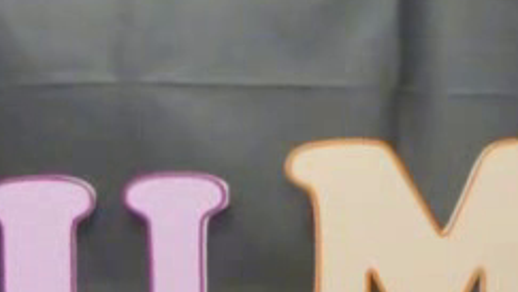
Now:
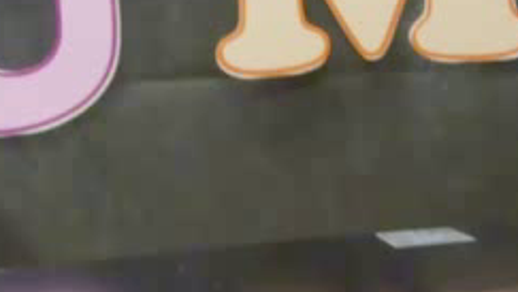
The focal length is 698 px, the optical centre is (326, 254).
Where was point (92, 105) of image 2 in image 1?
out of view
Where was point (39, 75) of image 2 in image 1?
out of view
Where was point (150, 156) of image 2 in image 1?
out of view
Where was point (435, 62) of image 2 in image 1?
out of view
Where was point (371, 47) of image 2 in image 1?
out of view
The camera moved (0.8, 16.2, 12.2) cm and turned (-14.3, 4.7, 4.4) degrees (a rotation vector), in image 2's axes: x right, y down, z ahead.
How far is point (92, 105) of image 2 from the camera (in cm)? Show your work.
Match in image 1: out of view, so can't triangulate
Estimated depth ≈ 67.2 cm
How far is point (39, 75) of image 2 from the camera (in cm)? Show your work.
Match in image 1: out of view, so can't triangulate
Estimated depth ≈ 65.9 cm
